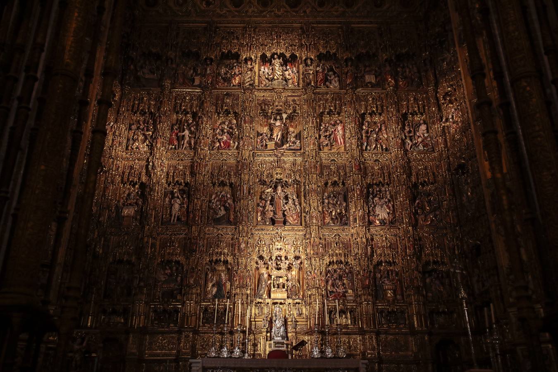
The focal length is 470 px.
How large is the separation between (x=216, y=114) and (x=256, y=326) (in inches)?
239

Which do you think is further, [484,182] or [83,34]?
[484,182]

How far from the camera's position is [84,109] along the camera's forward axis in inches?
264

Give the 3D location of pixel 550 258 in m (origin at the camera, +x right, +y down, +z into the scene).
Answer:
(3.33, 0.88, 5.77)

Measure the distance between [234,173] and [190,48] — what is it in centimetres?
433

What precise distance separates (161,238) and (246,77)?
17.7ft

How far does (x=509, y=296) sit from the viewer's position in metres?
8.57

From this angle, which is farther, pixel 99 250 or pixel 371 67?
pixel 371 67

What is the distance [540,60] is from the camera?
7.00 meters

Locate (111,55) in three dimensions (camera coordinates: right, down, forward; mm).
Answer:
(-2523, -1963, 7090)

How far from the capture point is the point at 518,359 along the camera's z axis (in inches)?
303

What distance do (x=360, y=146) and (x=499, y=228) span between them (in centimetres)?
485

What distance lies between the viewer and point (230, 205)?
12727mm

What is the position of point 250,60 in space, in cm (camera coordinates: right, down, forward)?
(-88, -383, 1435)

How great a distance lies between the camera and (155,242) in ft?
39.7

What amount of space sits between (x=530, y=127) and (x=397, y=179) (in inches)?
269

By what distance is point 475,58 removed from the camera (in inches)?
293

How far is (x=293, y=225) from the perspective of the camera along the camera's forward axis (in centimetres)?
1251

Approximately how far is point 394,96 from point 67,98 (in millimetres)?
10086

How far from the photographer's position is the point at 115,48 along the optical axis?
721 cm

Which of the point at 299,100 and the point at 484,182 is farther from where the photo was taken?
the point at 299,100

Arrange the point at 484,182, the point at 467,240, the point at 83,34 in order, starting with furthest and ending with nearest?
the point at 467,240 > the point at 484,182 > the point at 83,34

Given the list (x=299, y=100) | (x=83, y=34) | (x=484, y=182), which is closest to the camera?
(x=83, y=34)
